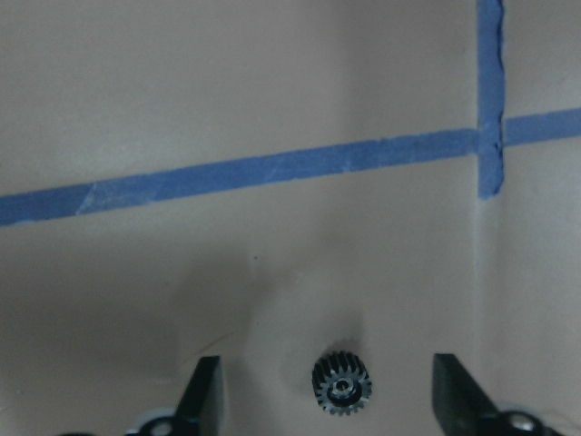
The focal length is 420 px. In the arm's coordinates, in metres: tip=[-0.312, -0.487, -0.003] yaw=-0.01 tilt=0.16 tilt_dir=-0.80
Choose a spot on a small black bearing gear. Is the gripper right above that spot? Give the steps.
Small black bearing gear: at (342, 384)
Spot straight below the gripper: (325, 370)
Offset right in the image ≈ 0.007 m
Offset up in the image ≈ -0.007 m
Image right, in the arm's axes = (cos(yaw), sin(yaw)) = (cos(-0.01), sin(-0.01)) = (1.000, -0.010)
Image up, in the arm's axes = (-sin(yaw), cos(yaw)) = (0.010, 1.000)
Move = offset right × image right + offset up × image up = 0.007 × (1.000, -0.010) + (-0.007) × (0.010, 1.000) = (0.007, -0.007) m
New position = tip + move = (-0.312, -0.487) + (0.007, -0.007) = (-0.305, -0.494) m
Length of the move = √(0.007² + (-0.007)²) = 0.010 m
Lined up (within 0.02 m)? 0.010 < 0.02, so yes
